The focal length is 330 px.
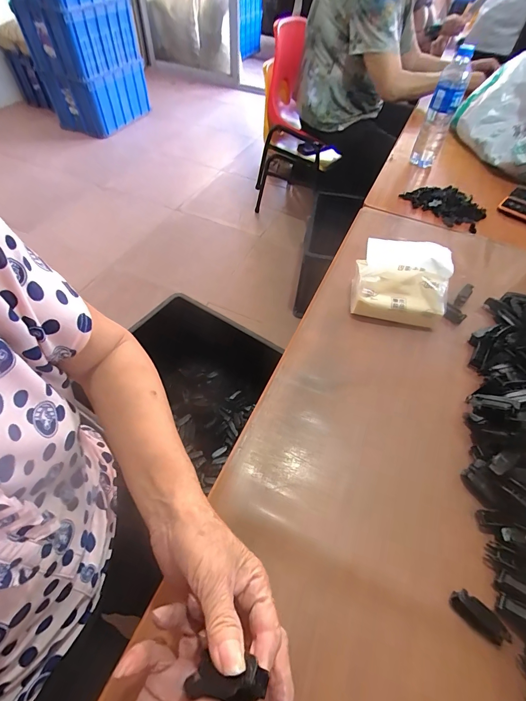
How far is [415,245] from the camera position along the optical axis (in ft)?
1.76

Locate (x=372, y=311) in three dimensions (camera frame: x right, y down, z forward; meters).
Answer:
(0.176, -0.063, 0.532)

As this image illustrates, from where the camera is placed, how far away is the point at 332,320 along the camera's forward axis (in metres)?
0.53

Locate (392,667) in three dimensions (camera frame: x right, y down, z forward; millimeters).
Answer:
(116, 283, 298)

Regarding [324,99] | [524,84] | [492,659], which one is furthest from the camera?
[324,99]

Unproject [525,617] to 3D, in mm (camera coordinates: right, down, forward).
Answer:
(241, 245, 305)

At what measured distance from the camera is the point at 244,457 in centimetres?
39.6

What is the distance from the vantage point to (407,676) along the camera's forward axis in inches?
11.61

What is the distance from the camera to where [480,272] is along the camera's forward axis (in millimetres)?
640

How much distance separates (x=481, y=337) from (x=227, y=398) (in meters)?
0.73

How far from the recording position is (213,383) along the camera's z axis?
3.673ft

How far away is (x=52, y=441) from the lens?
0.971ft

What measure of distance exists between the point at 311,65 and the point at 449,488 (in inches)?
56.83

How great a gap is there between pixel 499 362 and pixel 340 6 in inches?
48.66

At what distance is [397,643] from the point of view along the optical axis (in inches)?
12.09

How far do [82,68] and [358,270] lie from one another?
2.57 m

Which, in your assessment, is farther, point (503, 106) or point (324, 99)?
point (324, 99)

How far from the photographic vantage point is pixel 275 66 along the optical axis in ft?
4.40

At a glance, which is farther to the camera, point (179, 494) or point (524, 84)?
point (524, 84)

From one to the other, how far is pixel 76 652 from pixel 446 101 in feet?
4.80

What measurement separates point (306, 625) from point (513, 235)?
0.84m

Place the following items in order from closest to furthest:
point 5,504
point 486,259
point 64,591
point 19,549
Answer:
point 5,504 < point 19,549 < point 64,591 < point 486,259

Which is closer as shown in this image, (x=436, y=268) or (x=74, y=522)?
(x=74, y=522)
